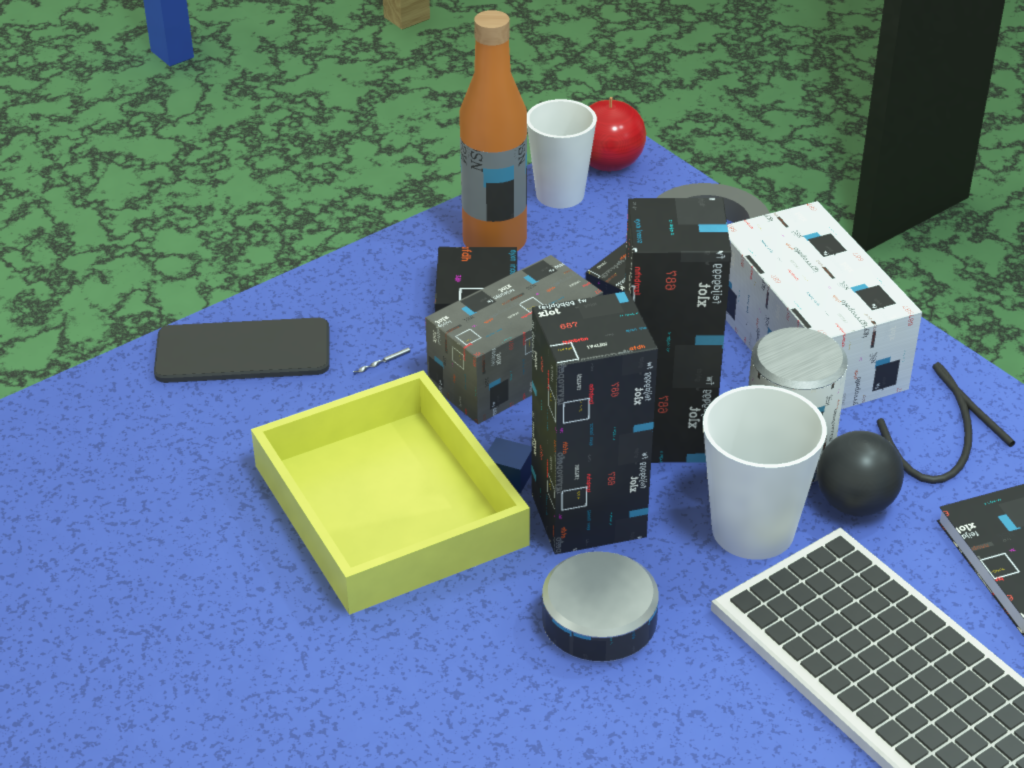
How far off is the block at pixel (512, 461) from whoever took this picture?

1.49 m

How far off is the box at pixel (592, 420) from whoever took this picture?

1.37 m

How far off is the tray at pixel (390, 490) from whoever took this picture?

1.50 m

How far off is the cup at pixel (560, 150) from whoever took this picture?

1.75 m

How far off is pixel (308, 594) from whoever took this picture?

1.42 m

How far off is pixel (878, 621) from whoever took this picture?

1.38 m

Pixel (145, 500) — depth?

1.50 m

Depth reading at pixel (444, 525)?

1.47 m

